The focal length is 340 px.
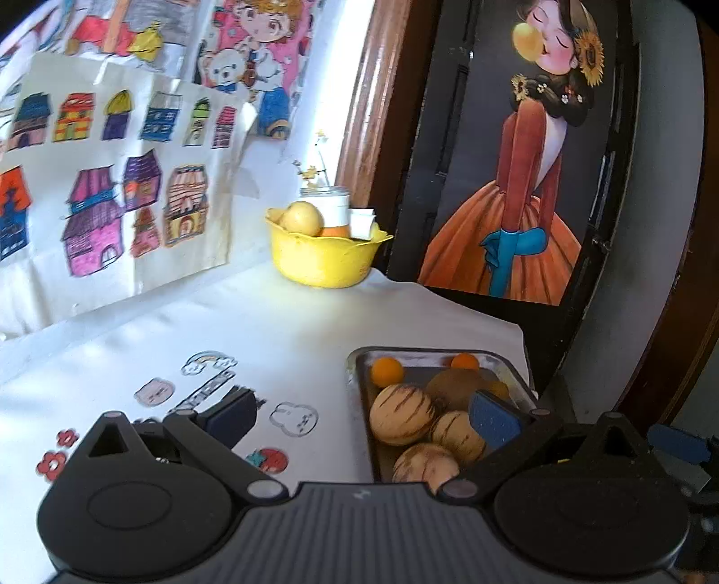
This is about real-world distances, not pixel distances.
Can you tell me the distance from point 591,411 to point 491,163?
3.371 ft

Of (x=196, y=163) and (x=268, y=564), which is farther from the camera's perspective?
(x=196, y=163)

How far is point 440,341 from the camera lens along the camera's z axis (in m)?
0.466

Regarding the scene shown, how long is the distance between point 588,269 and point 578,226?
20.2 centimetres

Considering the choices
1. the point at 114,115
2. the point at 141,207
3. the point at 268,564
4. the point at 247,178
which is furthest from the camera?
the point at 247,178

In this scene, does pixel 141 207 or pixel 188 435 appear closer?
pixel 188 435

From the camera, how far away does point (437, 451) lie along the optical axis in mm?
212

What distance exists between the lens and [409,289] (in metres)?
0.626

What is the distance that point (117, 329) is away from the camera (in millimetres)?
317

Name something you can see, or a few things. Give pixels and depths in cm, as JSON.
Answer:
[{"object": "tray", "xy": [508, 370], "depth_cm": 37.2}, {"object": "kiwi", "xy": [454, 382], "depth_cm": 29.7}]

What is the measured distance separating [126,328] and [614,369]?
4.684ft

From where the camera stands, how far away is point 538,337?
113.5 cm

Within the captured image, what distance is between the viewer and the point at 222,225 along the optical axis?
0.462 metres

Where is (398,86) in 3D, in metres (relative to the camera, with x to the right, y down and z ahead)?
(0.075, -0.454, 0.563)

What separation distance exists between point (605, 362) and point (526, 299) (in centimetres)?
49.5

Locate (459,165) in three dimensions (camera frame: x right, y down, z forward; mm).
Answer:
(258, -384, 797)

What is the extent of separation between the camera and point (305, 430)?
0.268 meters

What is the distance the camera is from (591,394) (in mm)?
1118
